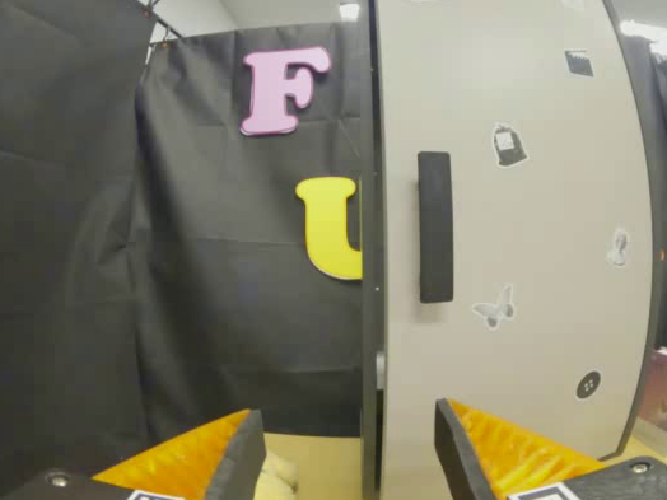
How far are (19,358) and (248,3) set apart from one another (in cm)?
332.5

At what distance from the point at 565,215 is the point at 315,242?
2.350 feet

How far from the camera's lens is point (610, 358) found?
1.542 ft

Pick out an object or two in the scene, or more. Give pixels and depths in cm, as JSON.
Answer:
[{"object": "handle", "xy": [434, 227], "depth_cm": 43.2}, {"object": "cabinet", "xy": [505, 229], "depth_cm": 45.8}]

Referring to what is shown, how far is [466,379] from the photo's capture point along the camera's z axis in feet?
1.497

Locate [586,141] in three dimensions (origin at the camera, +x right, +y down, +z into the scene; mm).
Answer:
(350, -156, 464)

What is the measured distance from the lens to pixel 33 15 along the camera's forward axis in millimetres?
654

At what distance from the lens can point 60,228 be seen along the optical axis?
0.848m

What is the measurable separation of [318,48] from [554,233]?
112.6cm

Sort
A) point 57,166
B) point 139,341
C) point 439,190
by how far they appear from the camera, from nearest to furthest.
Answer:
point 439,190
point 57,166
point 139,341

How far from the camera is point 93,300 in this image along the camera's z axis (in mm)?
936

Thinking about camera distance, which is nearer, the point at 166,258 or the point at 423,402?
the point at 423,402

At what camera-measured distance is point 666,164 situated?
0.965 meters

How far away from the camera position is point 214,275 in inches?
42.12

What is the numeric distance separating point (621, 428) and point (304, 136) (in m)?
1.140

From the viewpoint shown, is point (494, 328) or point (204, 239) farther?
point (204, 239)

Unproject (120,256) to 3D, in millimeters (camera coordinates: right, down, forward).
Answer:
(-604, 39, 1049)

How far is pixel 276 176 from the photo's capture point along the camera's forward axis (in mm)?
1133
